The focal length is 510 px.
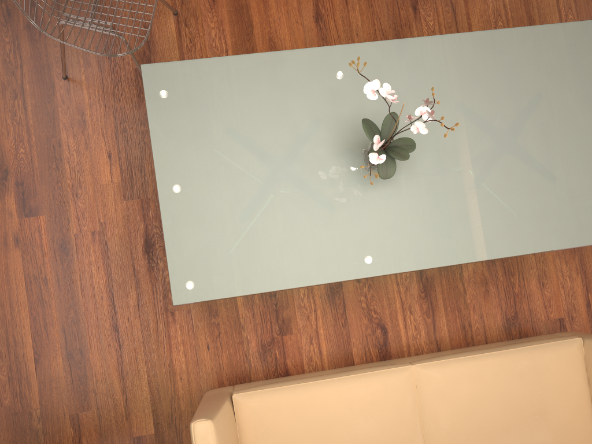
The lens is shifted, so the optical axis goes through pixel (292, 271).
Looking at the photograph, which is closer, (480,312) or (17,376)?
(17,376)

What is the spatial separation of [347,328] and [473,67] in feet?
4.22

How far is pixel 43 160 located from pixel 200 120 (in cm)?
97

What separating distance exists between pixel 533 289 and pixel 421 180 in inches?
41.3

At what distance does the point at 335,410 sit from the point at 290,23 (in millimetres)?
1914

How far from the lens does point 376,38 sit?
2.64 metres

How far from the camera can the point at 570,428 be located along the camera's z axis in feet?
7.11

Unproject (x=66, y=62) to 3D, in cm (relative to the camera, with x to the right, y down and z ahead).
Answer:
(-110, -102, 249)

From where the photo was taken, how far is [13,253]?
2.41 meters

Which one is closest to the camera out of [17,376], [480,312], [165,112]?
[165,112]

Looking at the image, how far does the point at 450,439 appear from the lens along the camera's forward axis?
6.94 feet

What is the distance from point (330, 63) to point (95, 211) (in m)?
1.30

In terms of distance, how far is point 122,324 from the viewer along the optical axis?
243 cm

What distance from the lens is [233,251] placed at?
6.36ft

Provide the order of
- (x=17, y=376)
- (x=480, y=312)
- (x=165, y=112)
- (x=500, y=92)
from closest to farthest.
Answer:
(x=165, y=112) < (x=500, y=92) < (x=17, y=376) < (x=480, y=312)

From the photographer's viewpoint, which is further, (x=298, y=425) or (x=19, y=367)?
(x=19, y=367)

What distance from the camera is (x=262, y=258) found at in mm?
1947

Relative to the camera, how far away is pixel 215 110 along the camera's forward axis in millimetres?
1969

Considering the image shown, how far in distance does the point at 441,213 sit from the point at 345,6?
52.3 inches

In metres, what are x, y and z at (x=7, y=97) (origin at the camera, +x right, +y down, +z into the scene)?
(-1.37, -0.84, 2.45)

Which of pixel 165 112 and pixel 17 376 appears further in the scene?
pixel 17 376

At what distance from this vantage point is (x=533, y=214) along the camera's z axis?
2056 millimetres

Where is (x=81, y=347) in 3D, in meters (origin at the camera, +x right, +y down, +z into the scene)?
(-1.00, 0.36, 2.41)
